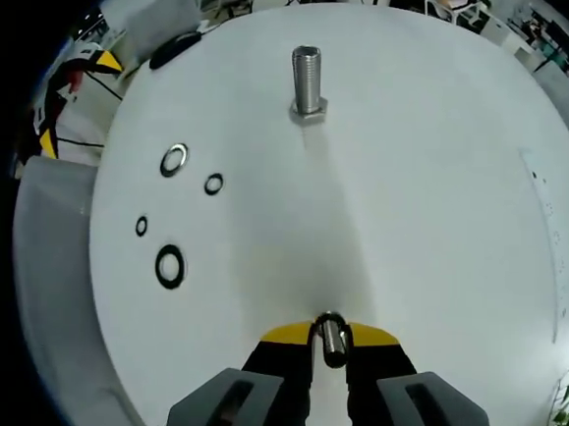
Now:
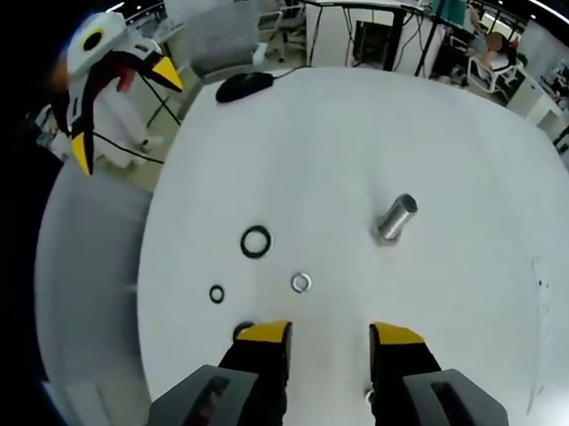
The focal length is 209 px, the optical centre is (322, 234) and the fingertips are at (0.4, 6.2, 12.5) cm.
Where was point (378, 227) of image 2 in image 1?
[296, 105]
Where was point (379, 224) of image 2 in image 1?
[297, 101]
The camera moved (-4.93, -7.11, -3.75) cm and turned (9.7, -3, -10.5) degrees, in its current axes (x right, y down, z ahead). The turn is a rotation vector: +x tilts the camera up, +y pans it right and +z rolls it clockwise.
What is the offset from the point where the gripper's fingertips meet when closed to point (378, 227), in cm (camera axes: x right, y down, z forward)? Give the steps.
Match in image 1: (296, 105)
Lens distortion: too large to triangulate
Estimated depth ≈ 19.5 cm
Right of the camera ≈ 5.4 cm
Down from the camera ≈ -0.7 cm
From the fingertips = (right, down, depth) - fingertips = (5.4, -0.7, 19.5) - (0.4, 6.2, 12.5) = (5.0, -6.9, 7.0) cm
Between the fingers? no
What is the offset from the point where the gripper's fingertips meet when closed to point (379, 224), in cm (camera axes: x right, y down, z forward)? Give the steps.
Match in image 1: (297, 101)
Lens distortion: too large to triangulate
Estimated depth ≈ 19.4 cm
Right of the camera ≈ 5.5 cm
Down from the camera ≈ -1.0 cm
From the fingertips = (right, down, depth) - fingertips = (5.5, -1.0, 19.4) - (0.4, 6.2, 12.5) = (5.1, -7.2, 6.9) cm
Between the fingers? no
